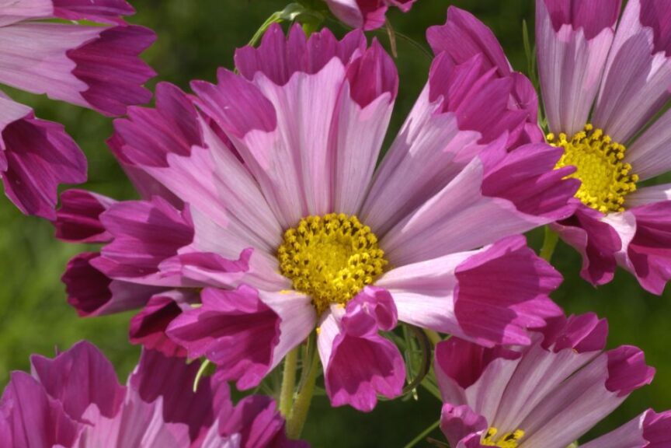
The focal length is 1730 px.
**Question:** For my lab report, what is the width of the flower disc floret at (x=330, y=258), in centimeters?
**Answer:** About 1.6 cm.

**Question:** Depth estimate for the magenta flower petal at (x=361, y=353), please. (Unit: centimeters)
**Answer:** About 22.8 cm.

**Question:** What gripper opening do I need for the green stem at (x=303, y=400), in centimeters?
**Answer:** About 0.2 cm.

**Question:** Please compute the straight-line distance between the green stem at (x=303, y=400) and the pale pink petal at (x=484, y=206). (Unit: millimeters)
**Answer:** About 37 mm.

